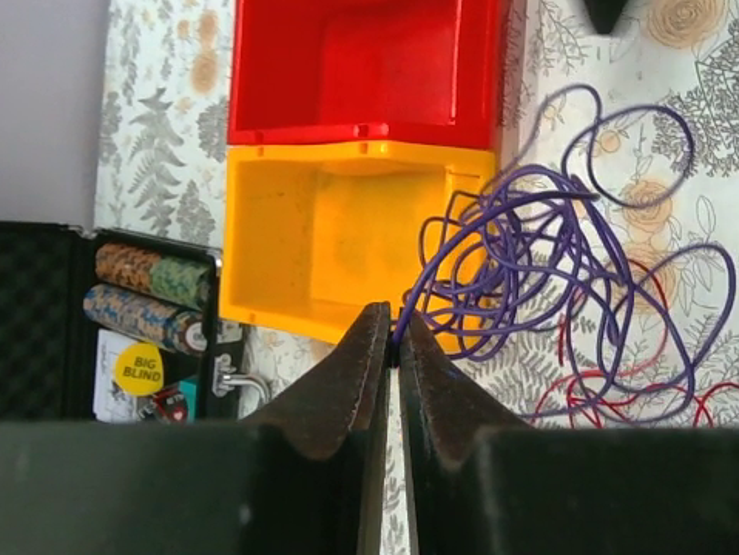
Operator: What is the distance between the spot at pixel [321, 420] and the spot at pixel [36, 85], measured point to point? (in mm)
Robot: around 670 mm
Operator: Please identify which of the spot at pixel [321, 420] and the spot at pixel [287, 293] is nearest the camera.
Robot: the spot at pixel [321, 420]
Operator: is the spot at pixel [642, 315] nearer to camera compared to the spot at pixel [36, 85]
(Y/N)
Robot: Y
Operator: How far away from the viewer does the spot at pixel [398, 201] sit? (in mm)
Robot: around 425 mm
Operator: distance camera the spot at pixel [492, 378]
(in mm)
Robot: around 389 mm
Operator: Find the distance between the spot at pixel [728, 350] and the camera. (in mm)
Robot: around 303 mm
Operator: Distance of the spot at pixel [642, 315] relative to the spot at pixel [287, 293]? (in mm)
Robot: around 250 mm
